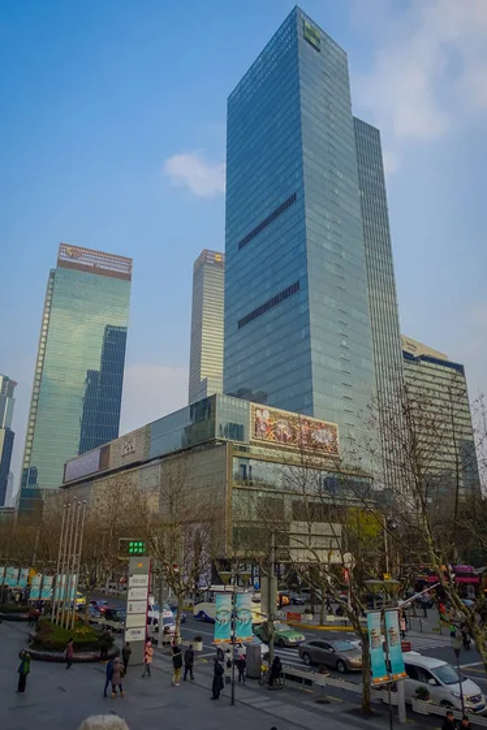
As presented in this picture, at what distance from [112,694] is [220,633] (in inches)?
195

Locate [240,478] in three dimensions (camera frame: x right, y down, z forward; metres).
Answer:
(-0.50, 17.56, 78.49)

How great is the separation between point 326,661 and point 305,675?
15.9 ft

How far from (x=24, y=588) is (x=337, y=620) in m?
36.6

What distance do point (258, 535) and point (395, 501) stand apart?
107 ft

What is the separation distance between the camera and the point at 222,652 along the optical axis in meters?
25.0

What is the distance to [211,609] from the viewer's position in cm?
4803

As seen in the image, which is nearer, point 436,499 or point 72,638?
point 72,638

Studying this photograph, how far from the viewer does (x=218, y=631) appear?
2259 cm

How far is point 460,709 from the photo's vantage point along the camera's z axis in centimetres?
1769

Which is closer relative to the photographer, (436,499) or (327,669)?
(327,669)

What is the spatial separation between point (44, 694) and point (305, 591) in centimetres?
5695

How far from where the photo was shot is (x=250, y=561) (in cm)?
6715

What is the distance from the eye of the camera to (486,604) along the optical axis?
567 inches

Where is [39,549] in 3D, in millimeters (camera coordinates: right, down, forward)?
(-25650, 23441, 64407)

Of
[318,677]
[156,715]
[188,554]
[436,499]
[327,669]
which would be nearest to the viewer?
[156,715]

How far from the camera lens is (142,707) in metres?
18.6

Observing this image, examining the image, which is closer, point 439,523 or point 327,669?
point 327,669

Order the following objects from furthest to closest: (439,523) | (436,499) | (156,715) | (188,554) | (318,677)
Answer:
1. (188,554)
2. (436,499)
3. (439,523)
4. (318,677)
5. (156,715)

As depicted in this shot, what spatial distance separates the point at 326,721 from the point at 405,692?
4.49 metres

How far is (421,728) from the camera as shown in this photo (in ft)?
55.2

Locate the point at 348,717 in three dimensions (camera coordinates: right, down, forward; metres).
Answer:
(3.63, 12.26, 17.71)

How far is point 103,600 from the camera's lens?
64776 mm
